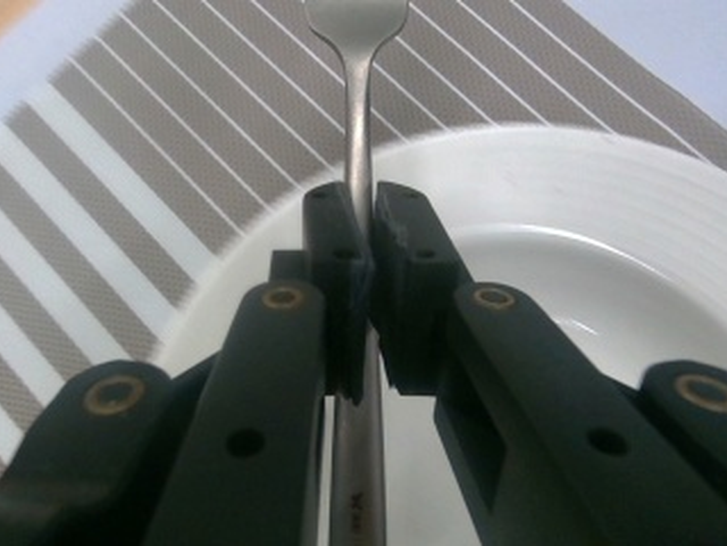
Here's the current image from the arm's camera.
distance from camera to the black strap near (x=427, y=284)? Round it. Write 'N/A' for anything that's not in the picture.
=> N/A
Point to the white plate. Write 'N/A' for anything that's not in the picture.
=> (x=644, y=217)
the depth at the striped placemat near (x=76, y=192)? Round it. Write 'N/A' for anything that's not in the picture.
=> About 17 centimetres from the camera.
